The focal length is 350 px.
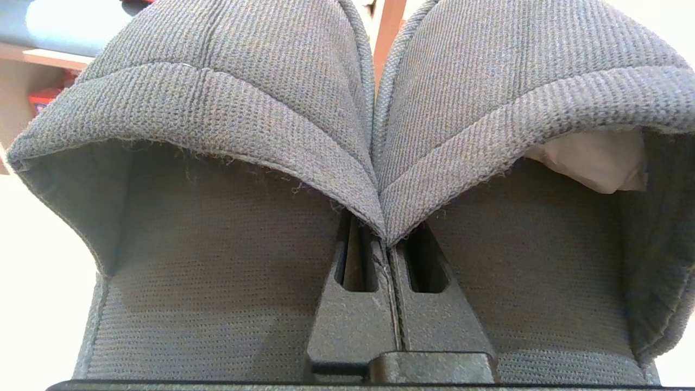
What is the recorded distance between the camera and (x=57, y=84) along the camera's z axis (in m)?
0.871

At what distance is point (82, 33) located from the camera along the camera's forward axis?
0.648 meters

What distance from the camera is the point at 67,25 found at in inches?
25.22

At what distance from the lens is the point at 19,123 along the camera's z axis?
811 mm
